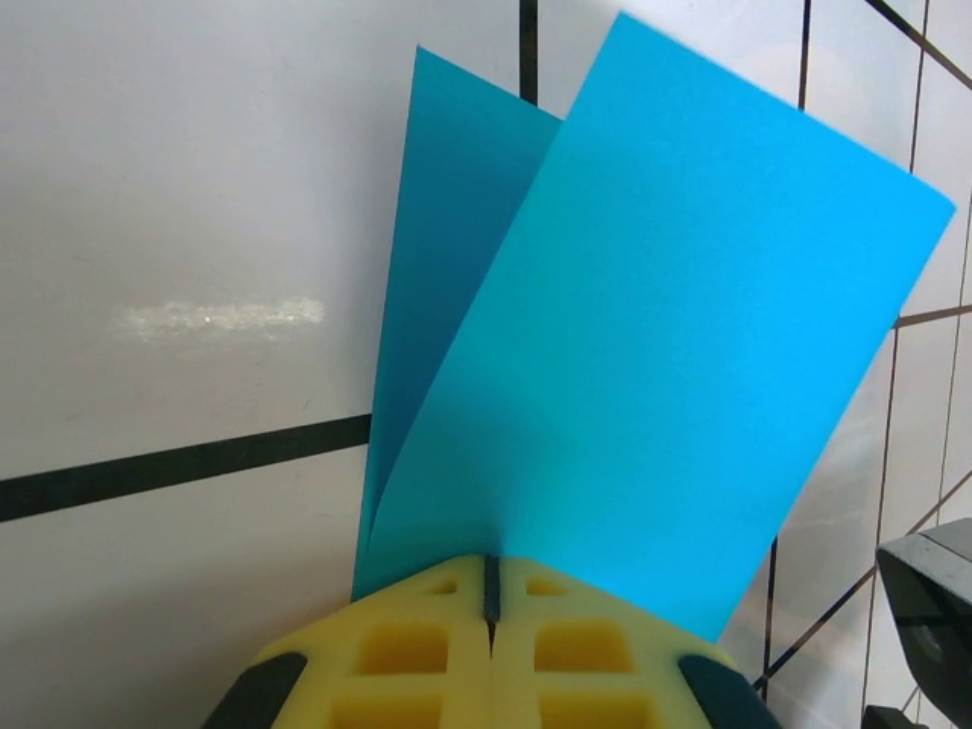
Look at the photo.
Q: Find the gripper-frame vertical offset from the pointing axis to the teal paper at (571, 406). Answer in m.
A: up: 0.028m
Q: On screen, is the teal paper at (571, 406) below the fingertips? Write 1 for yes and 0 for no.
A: 0
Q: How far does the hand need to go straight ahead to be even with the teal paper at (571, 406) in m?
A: 0.007m
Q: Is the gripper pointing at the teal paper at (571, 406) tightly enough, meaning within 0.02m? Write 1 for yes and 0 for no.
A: 0
